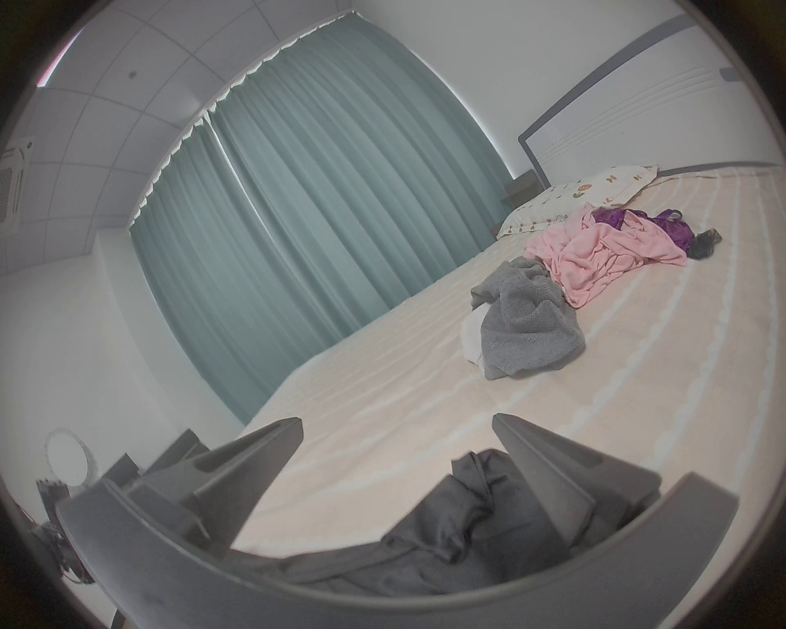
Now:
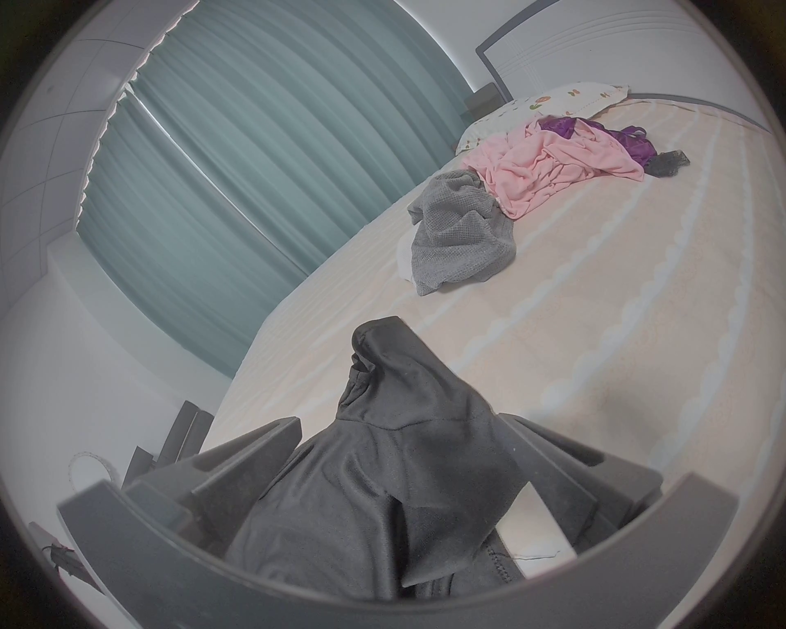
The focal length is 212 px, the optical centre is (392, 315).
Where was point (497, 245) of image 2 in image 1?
[574, 336]
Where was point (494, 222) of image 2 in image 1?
[563, 311]
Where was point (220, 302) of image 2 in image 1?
[250, 344]
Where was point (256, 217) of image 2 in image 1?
[304, 273]
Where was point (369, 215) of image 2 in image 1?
[411, 289]
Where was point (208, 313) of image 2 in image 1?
[236, 352]
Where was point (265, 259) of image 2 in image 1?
[304, 315]
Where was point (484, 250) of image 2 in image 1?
[560, 339]
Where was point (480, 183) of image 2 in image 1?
[547, 273]
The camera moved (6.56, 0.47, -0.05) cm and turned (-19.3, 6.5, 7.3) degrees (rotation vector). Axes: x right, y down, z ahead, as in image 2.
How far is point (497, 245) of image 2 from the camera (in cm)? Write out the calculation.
In image 1: (574, 336)
Lens distortion: too large to triangulate
Estimated depth ~ 20.5 cm
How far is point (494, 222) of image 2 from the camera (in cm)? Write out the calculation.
In image 1: (563, 311)
Lens distortion: too large to triangulate
Estimated depth ~ 24.3 cm
